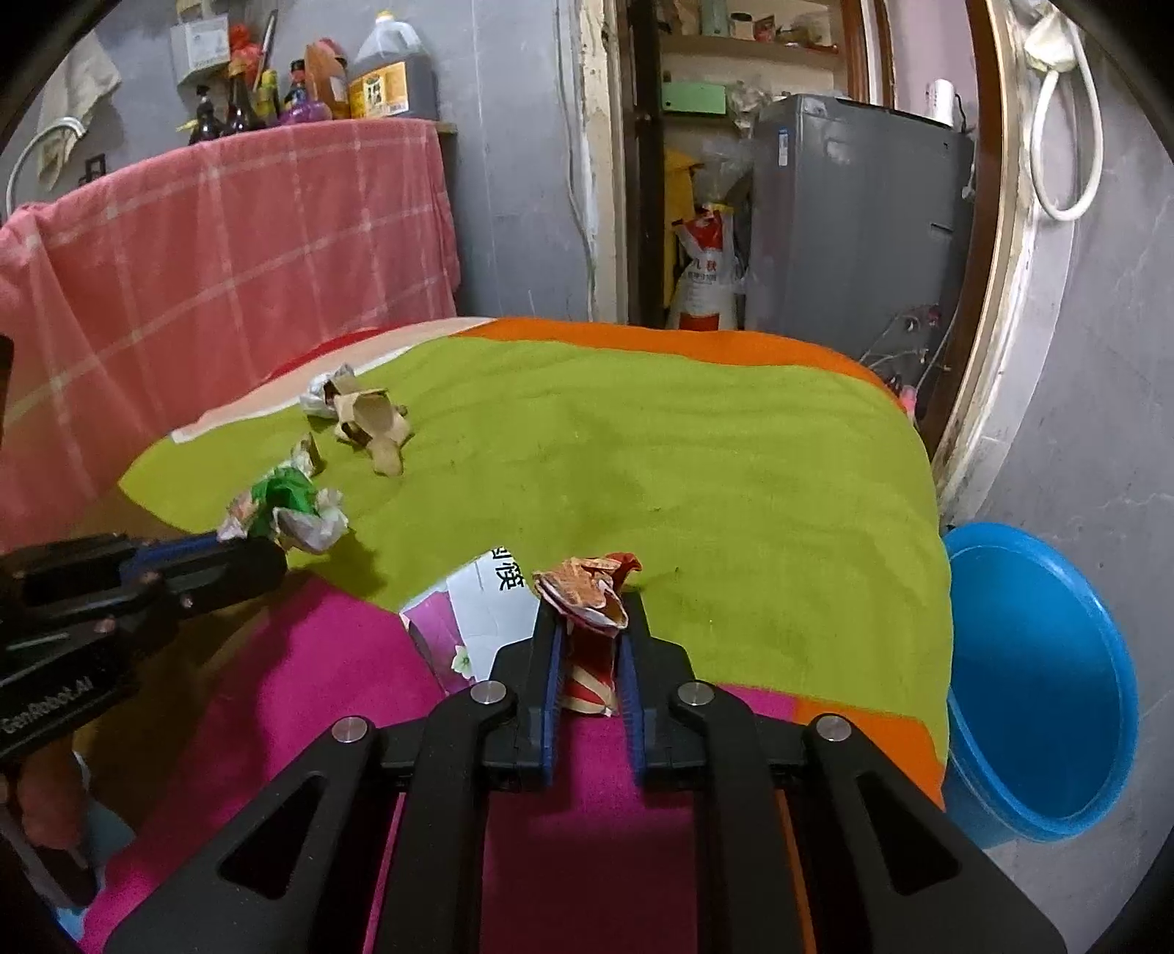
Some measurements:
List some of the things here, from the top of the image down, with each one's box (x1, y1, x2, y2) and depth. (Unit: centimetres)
gray washing machine: [745, 94, 974, 359], 72.7 cm
red white plastic bag: [669, 211, 740, 331], 144.6 cm
crumpled brown paper: [333, 388, 412, 476], 22.3 cm
crumpled green white wrapper: [217, 434, 349, 556], 12.5 cm
white printed paper: [402, 547, 539, 682], 12.2 cm

